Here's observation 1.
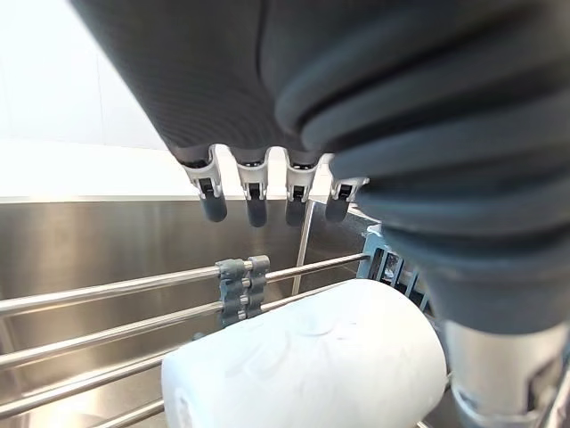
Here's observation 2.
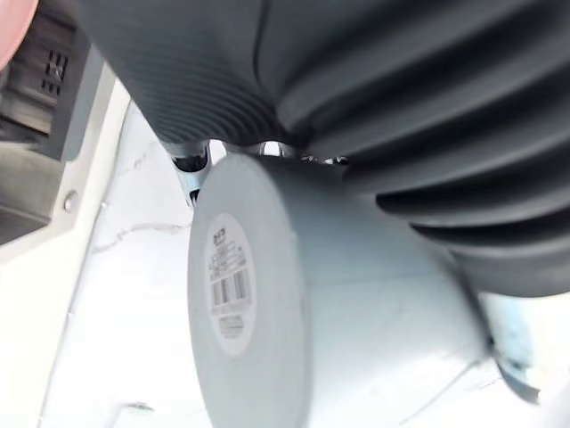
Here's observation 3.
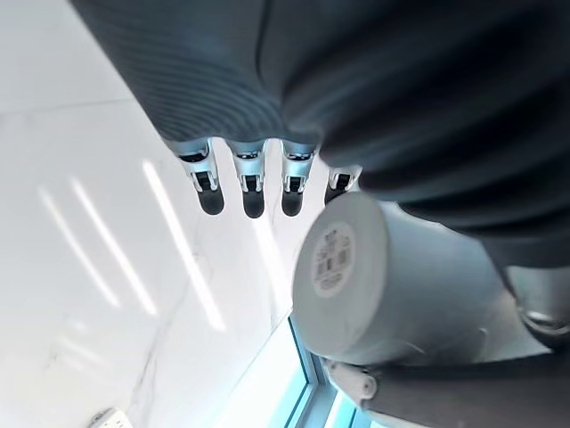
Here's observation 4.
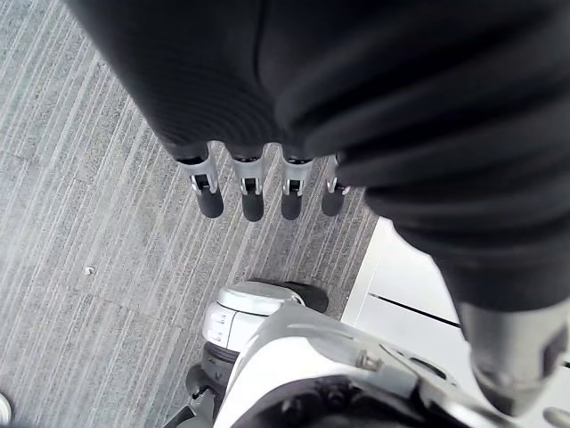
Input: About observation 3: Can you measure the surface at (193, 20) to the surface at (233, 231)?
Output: About 28.5 in.
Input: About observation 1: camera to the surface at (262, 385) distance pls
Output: 3.4 in.
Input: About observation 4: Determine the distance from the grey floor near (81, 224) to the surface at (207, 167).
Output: About 21.7 in.
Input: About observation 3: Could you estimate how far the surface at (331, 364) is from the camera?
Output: I'd estimate 8.6 in.
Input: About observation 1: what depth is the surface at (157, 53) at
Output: 2.3 in or so.
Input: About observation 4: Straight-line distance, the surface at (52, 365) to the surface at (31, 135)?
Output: Somewhere around 18.2 in.
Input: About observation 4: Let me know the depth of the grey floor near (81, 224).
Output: Around 21.2 in.
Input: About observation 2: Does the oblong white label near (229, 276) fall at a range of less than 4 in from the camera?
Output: yes
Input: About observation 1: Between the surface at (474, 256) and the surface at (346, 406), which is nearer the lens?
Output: The surface at (474, 256) is nearer.
